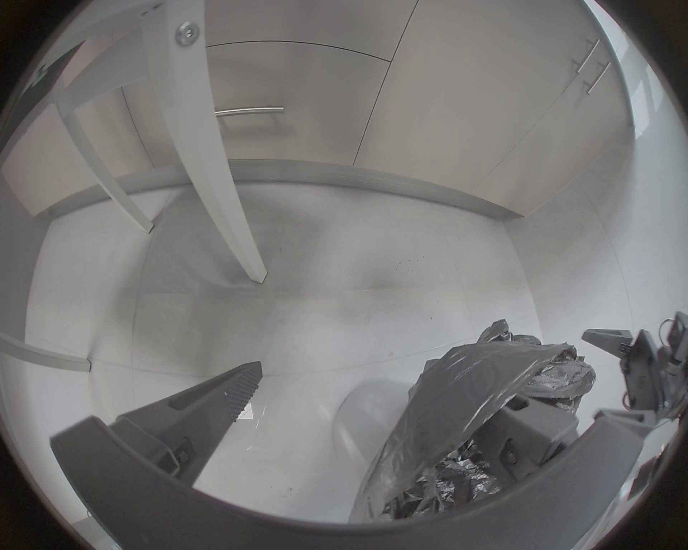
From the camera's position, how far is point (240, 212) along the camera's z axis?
177 mm

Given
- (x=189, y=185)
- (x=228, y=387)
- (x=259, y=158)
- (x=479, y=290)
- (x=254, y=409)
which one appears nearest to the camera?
(x=228, y=387)

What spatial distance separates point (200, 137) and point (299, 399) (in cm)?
36.9

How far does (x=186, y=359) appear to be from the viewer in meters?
0.256

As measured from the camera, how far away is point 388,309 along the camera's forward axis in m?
0.391

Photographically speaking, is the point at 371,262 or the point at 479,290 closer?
the point at 371,262

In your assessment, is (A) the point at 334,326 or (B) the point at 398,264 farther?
(B) the point at 398,264

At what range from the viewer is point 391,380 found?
334 millimetres

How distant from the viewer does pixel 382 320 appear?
0.378 m

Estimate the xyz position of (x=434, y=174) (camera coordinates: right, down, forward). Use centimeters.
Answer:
(23.1, -25.6, 40.9)

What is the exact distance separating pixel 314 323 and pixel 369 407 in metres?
0.187

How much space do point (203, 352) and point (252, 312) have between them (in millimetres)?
119

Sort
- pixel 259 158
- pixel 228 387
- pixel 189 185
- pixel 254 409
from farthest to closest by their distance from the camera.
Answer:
pixel 189 185
pixel 259 158
pixel 254 409
pixel 228 387

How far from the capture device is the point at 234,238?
195mm

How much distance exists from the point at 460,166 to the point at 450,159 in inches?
1.72

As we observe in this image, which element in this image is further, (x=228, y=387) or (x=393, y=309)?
(x=393, y=309)

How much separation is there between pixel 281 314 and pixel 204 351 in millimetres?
163

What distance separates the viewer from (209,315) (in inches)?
11.71

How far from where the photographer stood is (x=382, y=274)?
419 millimetres

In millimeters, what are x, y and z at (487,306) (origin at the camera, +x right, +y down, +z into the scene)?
(438, 94, 473)

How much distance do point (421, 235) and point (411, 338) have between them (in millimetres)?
291

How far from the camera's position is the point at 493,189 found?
451 millimetres

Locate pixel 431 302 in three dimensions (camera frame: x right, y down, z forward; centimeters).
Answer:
(21.3, 6.6, 42.4)
